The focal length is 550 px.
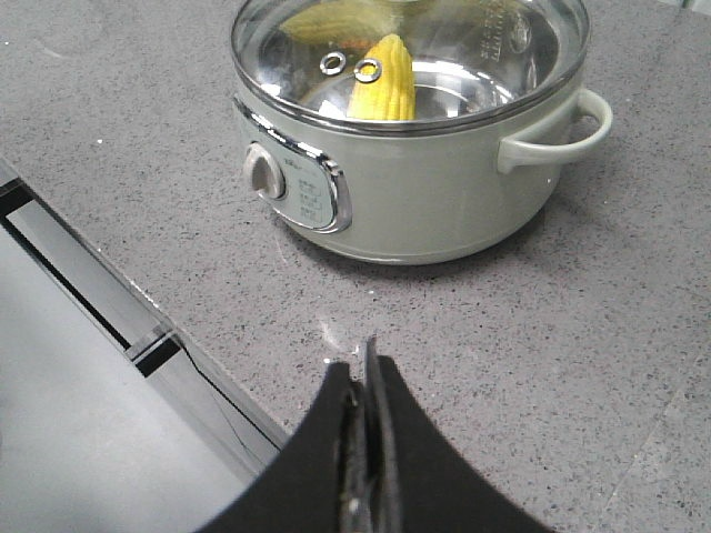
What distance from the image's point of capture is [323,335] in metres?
0.381

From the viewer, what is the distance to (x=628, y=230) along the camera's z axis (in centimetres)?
42.3

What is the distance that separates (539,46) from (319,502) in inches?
15.43

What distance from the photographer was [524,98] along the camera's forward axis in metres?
0.307

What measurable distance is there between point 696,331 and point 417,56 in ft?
0.993

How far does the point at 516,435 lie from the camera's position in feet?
1.071

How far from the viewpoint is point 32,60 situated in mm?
657

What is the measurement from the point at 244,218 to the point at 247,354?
0.132 metres

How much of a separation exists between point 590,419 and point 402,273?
0.157 m

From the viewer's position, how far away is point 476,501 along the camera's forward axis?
0.217 feet

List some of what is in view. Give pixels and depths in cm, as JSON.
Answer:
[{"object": "pot", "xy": [422, 167], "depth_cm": 31.7}]

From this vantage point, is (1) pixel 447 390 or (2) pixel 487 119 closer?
(2) pixel 487 119

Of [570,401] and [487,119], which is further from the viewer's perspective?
[570,401]

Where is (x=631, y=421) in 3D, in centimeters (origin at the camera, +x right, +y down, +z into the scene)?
(16.5, 9.9, 32.6)

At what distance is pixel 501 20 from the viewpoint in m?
0.427

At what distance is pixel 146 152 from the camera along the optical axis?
52.9 centimetres

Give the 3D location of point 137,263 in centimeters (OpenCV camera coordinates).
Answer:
(-17.1, 0.8, 43.7)

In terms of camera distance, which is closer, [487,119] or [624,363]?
[487,119]
